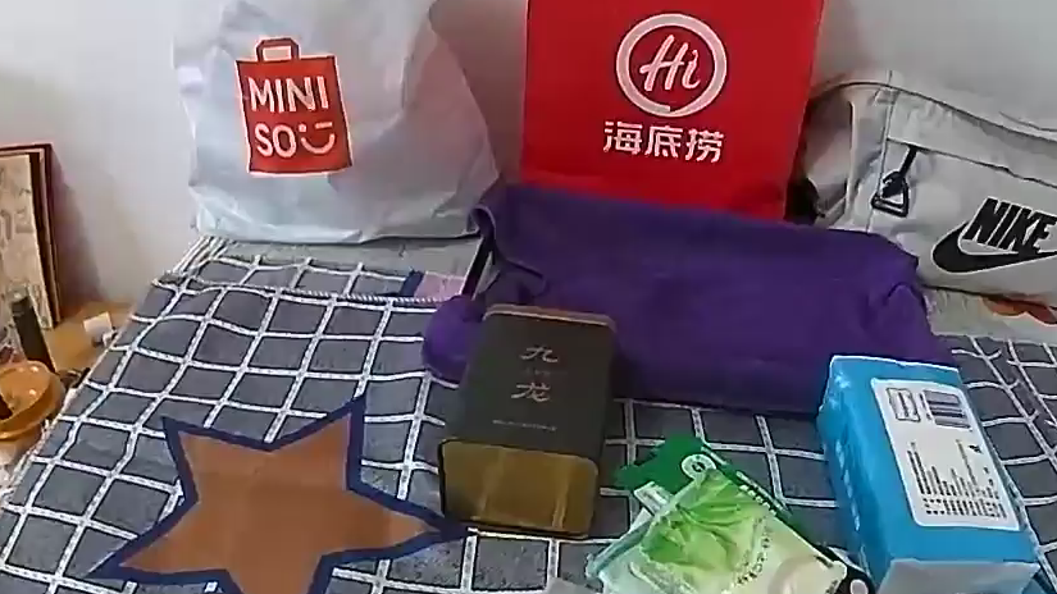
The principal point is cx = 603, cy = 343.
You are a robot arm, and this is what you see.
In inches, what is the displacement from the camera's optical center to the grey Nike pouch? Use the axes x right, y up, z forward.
(13.0, 5.7, 24.0)
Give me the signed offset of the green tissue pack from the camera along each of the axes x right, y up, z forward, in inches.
(1.9, -2.9, 11.8)
